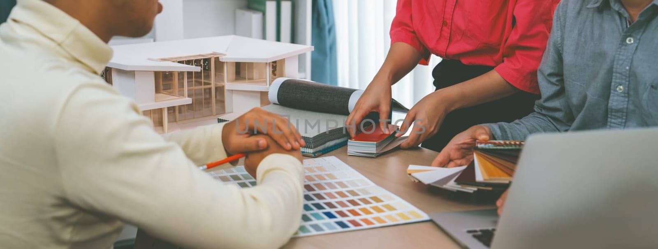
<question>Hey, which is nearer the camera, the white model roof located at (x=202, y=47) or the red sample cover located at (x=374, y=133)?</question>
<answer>red sample cover</answer>
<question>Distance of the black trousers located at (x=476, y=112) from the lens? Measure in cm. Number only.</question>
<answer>222.2</answer>
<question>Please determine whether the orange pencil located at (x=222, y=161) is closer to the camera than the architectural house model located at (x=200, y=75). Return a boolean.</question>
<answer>true</answer>
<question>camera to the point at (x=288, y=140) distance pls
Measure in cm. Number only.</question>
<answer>168.5</answer>
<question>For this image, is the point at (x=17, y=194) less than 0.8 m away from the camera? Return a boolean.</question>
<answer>false</answer>
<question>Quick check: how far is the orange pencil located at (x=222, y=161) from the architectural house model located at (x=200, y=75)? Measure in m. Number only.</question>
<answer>0.743</answer>
